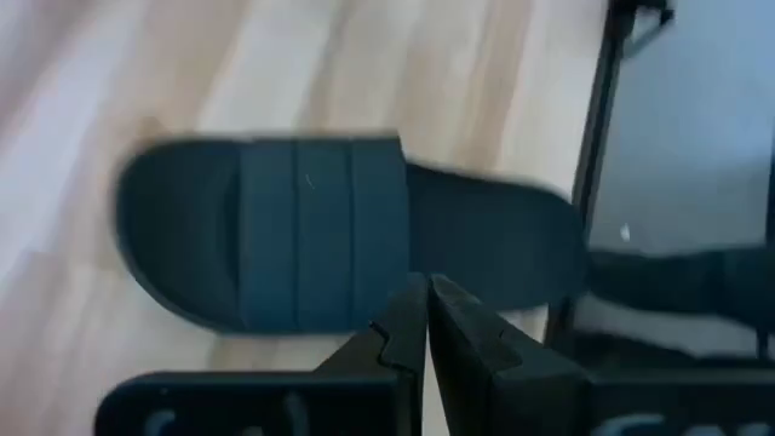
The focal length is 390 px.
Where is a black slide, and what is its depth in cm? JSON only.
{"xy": [279, 230], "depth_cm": 15.7}
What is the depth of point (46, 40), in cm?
18.4
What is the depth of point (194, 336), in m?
0.191
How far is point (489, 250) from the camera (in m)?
0.217
